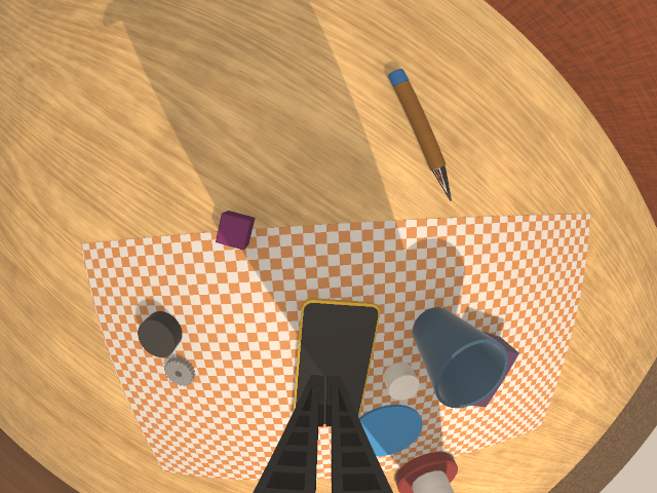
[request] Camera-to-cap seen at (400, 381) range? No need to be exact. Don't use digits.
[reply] two hundred seventy-seven millimetres
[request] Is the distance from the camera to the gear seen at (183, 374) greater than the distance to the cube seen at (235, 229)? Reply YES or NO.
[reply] YES
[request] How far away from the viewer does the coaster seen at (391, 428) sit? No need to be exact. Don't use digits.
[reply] three hundred sixteen millimetres
